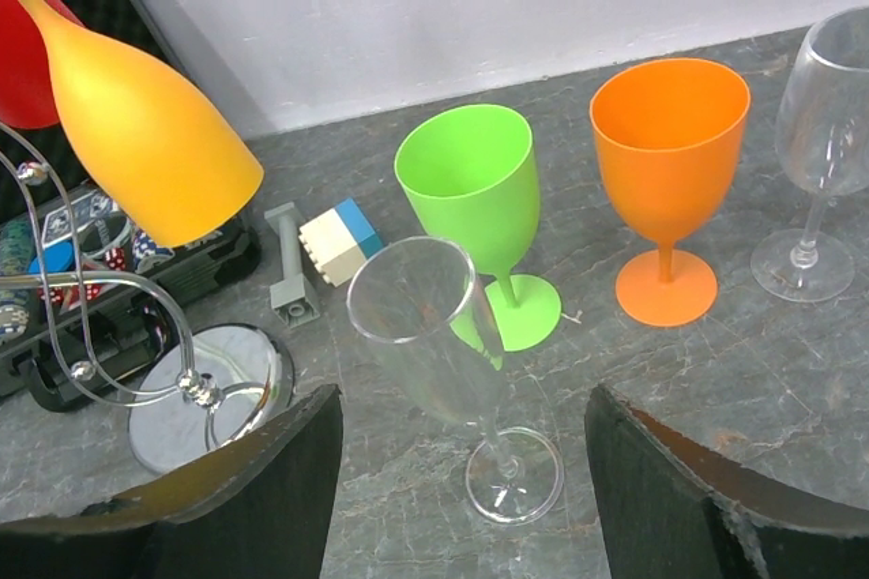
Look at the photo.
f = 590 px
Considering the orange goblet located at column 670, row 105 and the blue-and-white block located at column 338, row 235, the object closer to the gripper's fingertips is the orange goblet.
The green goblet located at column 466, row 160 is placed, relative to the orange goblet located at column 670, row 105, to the left in this shot.
